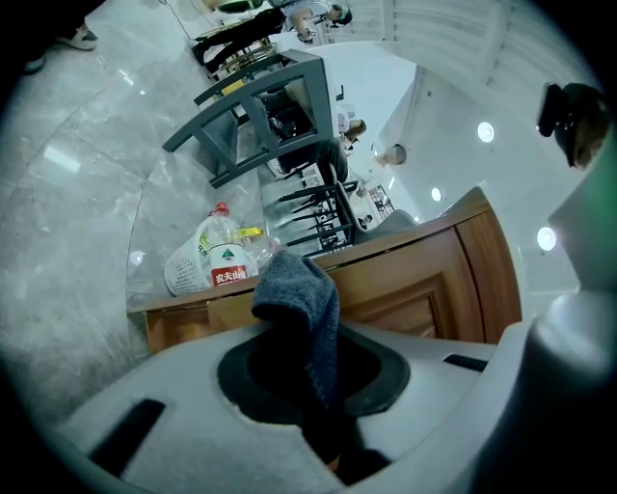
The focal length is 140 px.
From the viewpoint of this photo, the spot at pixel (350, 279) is 12.2 cm away.
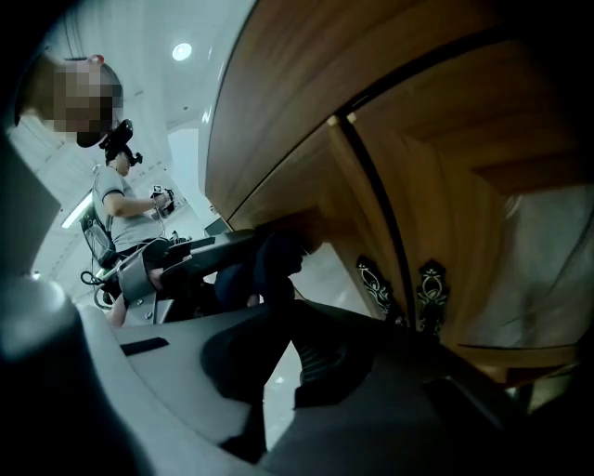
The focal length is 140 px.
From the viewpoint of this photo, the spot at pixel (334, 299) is 18.6 cm away.
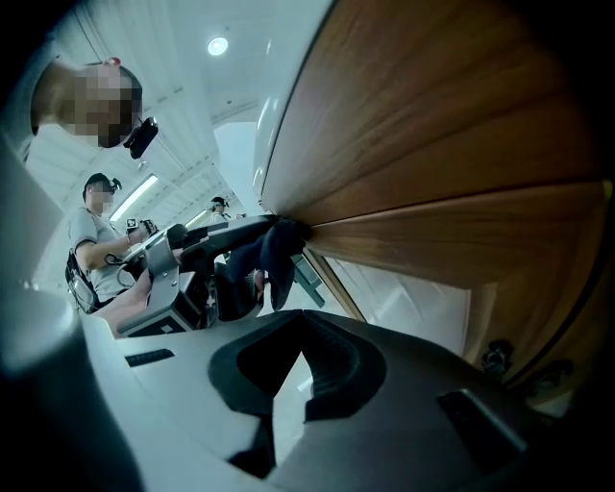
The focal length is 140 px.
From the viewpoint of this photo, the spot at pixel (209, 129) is 183.5 cm away.
